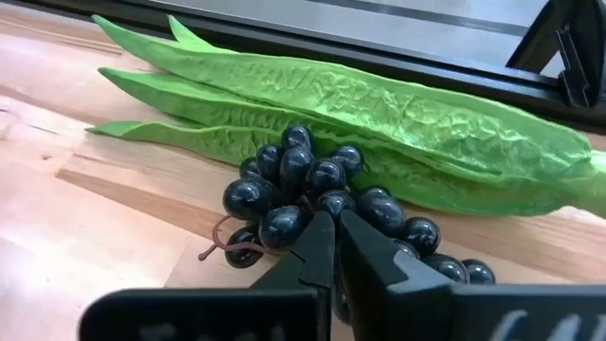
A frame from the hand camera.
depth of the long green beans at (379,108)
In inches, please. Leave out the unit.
5.8
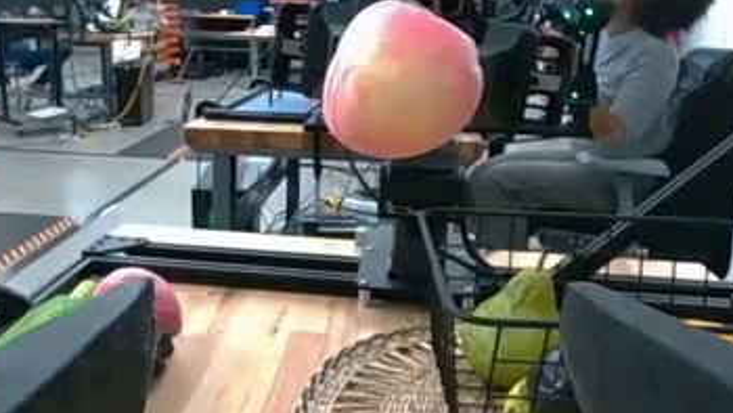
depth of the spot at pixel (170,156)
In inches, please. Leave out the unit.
185.9
